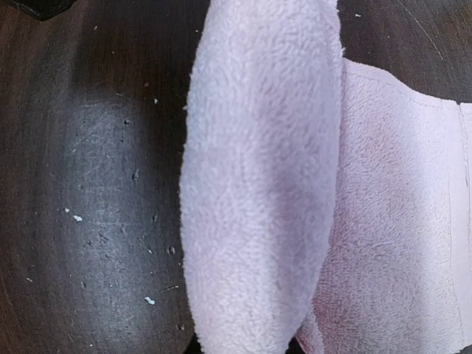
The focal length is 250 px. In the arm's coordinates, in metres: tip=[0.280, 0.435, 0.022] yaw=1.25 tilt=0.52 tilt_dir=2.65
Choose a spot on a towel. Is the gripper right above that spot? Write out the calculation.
Towel: pixel (325, 178)
Going straight down, the gripper lands at: (241, 299)
Offset right in the picture ~ 0.013 m
Offset up in the picture ~ 0.049 m
Picture right, in the arm's axes = (cos(yaw), sin(yaw)) = (cos(1.25), sin(1.25)) = (0.315, 0.949)
Picture up, in the arm's axes = (-sin(yaw), cos(yaw)) = (-0.949, 0.315)
Move = offset right * picture right + offset up * picture up = 0.013 * (0.315, 0.949) + 0.049 * (-0.949, 0.315) = (-0.042, 0.028) m
Target = tip + move = (0.280, 0.435) + (-0.042, 0.028) = (0.238, 0.463) m
Length of the move = sqrt((-0.042)**2 + 0.028**2) = 0.050 m
Lined up (within 0.02 m)? 0.050 >= 0.02, so no
